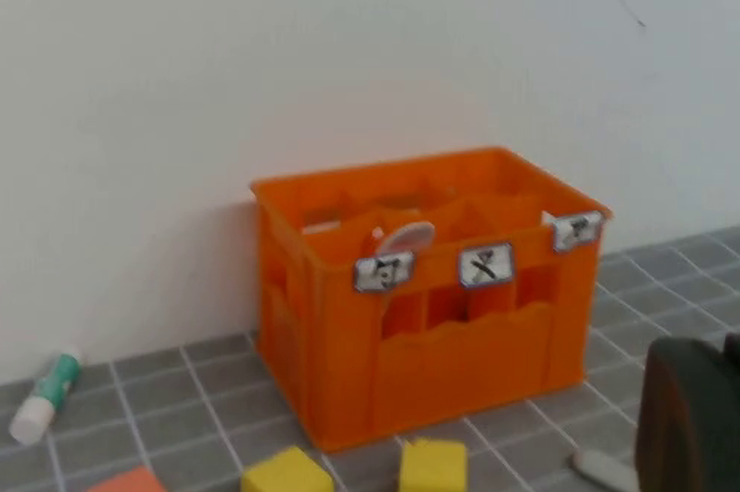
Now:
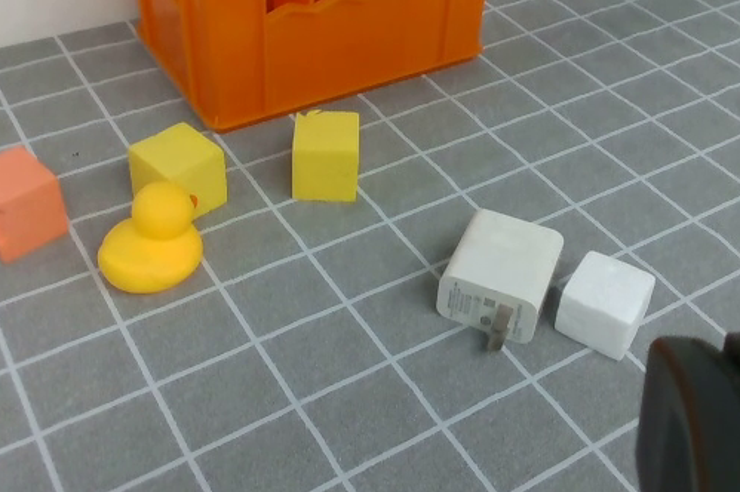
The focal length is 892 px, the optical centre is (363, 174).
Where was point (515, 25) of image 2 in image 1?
[617, 350]
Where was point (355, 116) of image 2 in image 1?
[461, 448]
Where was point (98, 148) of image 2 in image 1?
[212, 466]
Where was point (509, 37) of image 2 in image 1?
[612, 363]
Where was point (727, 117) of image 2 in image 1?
out of view
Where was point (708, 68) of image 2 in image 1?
out of view
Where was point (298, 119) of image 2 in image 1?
[406, 448]
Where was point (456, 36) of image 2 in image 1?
[559, 363]
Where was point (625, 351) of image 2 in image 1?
out of view
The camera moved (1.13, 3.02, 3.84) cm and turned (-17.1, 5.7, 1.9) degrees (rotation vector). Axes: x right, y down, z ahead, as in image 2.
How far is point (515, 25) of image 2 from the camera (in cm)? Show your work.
Same point in image 1: (617, 350)
Lens distortion: small
Without the rotation = (617, 350) rotated by (17.1, -5.7, -1.9) degrees = (521, 73)
Parallax in y = 73 - 25 = 48 px
Pixels from centre = 73 - 174 = -101 px
Depth = (focal length × move down - pixels from centre × move ahead) / parallax = (892 × 3.02 - (-101) × 3.84) / 48 = (2693.84 - (-387.84)) / 48 = 3081.68 / 48 = 64.2 cm
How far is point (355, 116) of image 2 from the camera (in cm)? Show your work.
Same point in image 1: (461, 448)
Lens distortion: small
Without the rotation = (461, 448) rotated by (17.1, -5.7, -1.9) degrees = (373, 171)
Parallax in y = 171 - 116 = 55 px
Pixels from centre = 171 - 174 = -3 px
Depth = (focal length × move down - pixels from centre × move ahead) / parallax = (892 × 3.02 - (-3) × 3.84) / 55 = (2693.84 - (-11.52)) / 55 = 2705.36 / 55 = 49.2 cm
